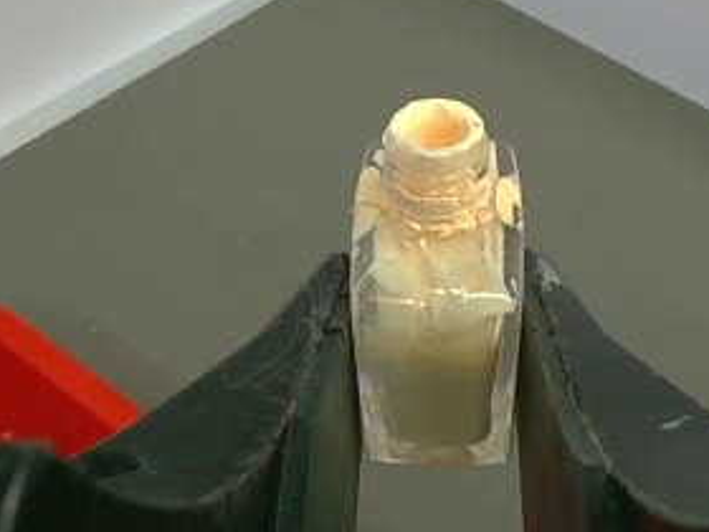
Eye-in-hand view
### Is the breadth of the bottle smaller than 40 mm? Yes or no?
yes

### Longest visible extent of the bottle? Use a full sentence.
Judging from the image, the bottle is about 46 mm long.

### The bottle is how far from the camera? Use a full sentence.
By my estimate, the bottle is 113 mm from the camera.

